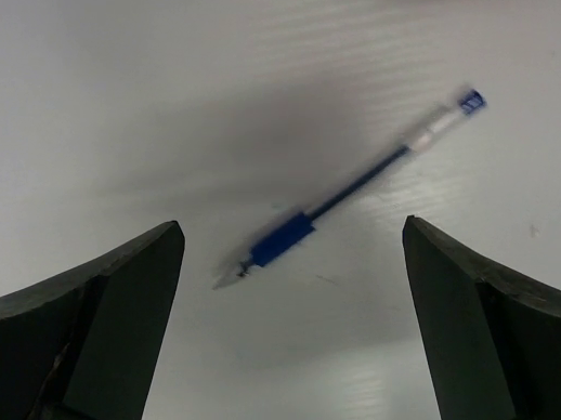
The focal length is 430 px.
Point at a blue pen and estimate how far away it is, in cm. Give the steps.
Pixel: (455, 113)
Edge pixels: (214, 287), (477, 94)
Apparent span = sqrt((477 - 214)^2 + (287 - 94)^2) = 326 px
True span: about 14.2 cm
Depth = focal length * true span / apparent span = 430 * 14.2 / 326 = 18.7 cm
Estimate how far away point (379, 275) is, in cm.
19.9
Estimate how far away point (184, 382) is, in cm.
21.5
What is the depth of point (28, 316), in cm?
6.9
